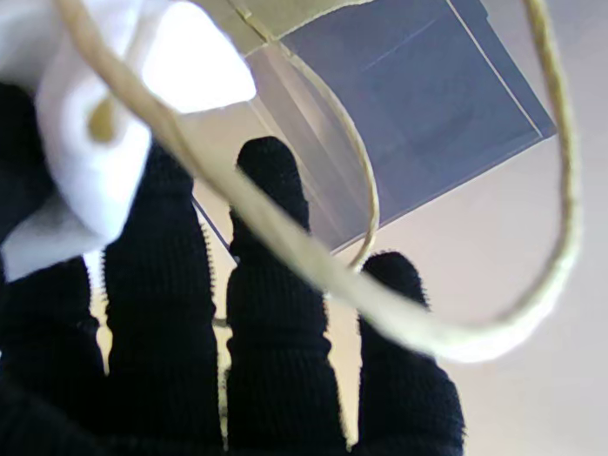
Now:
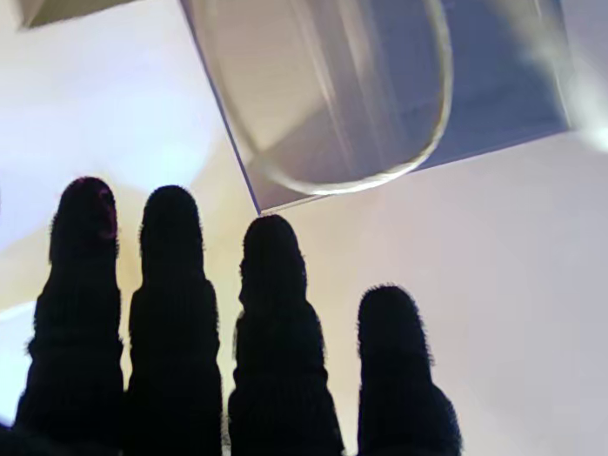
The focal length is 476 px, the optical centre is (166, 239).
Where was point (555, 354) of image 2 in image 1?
out of view
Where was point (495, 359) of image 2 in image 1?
[552, 389]
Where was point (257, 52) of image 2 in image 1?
[215, 141]
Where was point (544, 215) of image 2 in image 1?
[548, 227]
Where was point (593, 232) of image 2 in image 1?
[606, 232]
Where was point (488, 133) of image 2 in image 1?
[463, 162]
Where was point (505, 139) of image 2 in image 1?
[483, 163]
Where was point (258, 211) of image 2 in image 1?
hidden
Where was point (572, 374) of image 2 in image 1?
out of view
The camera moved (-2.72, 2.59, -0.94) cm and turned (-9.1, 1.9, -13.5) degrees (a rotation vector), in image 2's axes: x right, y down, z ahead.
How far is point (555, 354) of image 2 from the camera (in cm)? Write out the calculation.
Match in image 1: out of view, so can't triangulate
Depth ≈ 50.8 cm
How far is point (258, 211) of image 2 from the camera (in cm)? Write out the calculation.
Match in image 1: hidden, so can't triangulate
Depth ≈ 52.3 cm
